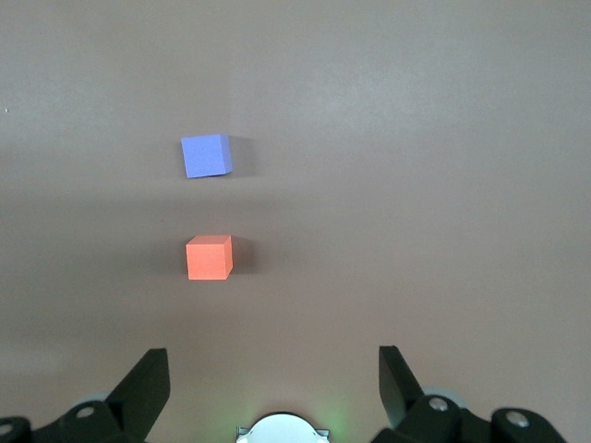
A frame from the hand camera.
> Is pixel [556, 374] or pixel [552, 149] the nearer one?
Checking pixel [556, 374] against pixel [552, 149], the one with less depth is pixel [552, 149].
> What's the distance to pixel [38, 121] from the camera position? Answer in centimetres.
Relative to the camera, pixel [38, 121] sits at a depth of 58.5 cm.
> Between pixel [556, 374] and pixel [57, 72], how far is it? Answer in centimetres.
The distance from pixel [57, 72] to pixel [556, 374] is 104.5 cm.
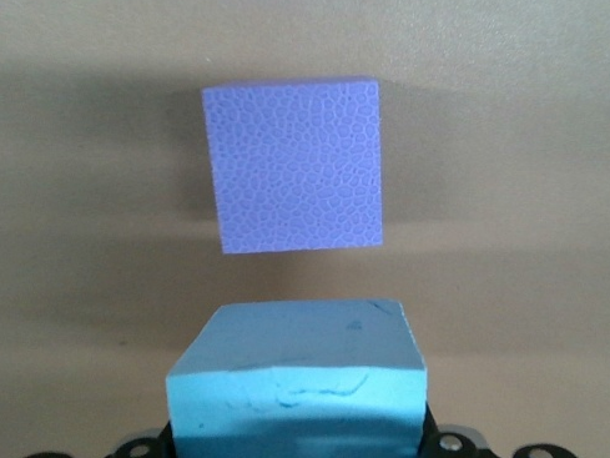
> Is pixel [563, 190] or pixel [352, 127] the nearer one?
Checking pixel [563, 190] against pixel [352, 127], the one with less depth is pixel [352, 127].
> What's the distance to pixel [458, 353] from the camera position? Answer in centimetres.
Relative to the camera, pixel [458, 353] sits at a depth of 25.8 cm.
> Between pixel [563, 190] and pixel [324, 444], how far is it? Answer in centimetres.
The distance from pixel [324, 444] to pixel [563, 190] is 17.8 cm.
